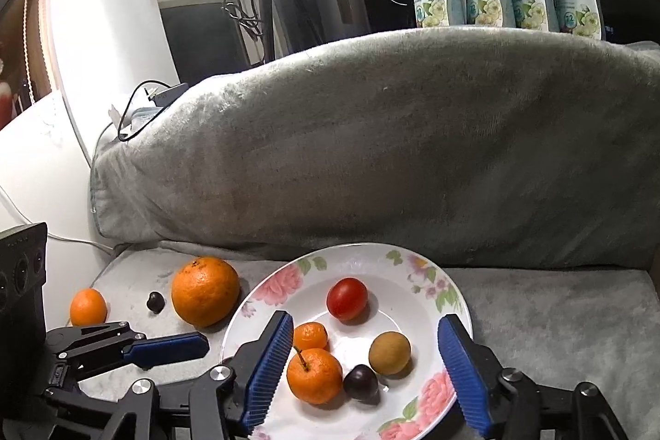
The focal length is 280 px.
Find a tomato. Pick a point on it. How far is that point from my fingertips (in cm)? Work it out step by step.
Where the fingertips would meet: pixel (365, 323), depth ≈ 12.9 cm
Tomato: pixel (347, 296), depth ≈ 20.8 cm
Forward = object depth - fingertip depth = 20.8 - 12.9 = 7.9 cm
Right of the fingertips ≈ -1.3 cm
Down from the fingertips ≈ 0.1 cm
Straight-line distance = √(forward² + right² + down²) = √(7.9² + (-1.3)² + 0.1²) = 8.0 cm
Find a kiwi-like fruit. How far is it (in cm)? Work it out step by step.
Pixel: (390, 348)
Edge pixels: (368, 353), (410, 353)
Size in the image = 410 - 368 = 42 px
Physical size ≈ 2.6 cm
Distance from the camera = focal length × physical size / size in the image = 280 × 2.6 / 42 = 17.3 cm
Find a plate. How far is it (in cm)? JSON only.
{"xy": [342, 433], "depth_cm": 14.1}
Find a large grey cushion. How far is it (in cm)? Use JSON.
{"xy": [564, 327], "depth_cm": 16.6}
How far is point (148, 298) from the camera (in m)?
0.273
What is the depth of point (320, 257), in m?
0.248
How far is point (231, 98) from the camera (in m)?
0.192
